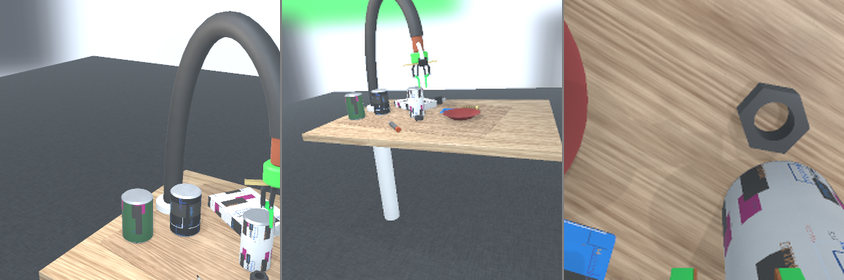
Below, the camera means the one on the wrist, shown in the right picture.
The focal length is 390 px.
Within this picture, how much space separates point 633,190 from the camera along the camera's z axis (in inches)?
9.23

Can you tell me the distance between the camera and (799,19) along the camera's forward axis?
0.663 feet

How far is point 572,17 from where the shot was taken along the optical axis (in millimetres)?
203

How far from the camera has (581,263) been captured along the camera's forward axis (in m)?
0.250
